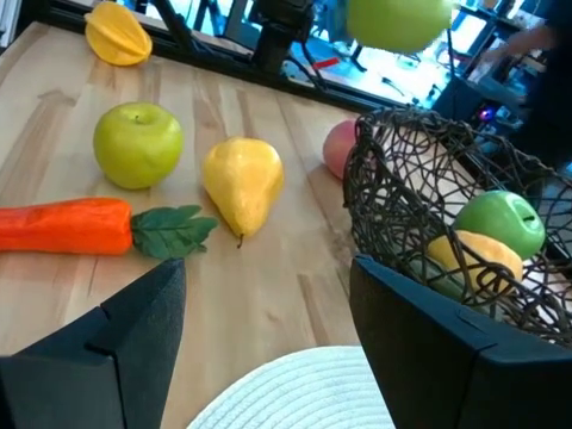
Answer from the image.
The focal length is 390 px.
Out of the smooth yellow pear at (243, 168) and the red carrot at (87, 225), the one positioned farther from the gripper's fingertips is the smooth yellow pear.
The smooth yellow pear, as compared with the green apple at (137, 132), is found further to the right in the image.
For the green apple versus the red carrot in the camera frame, the vertical direction is up.
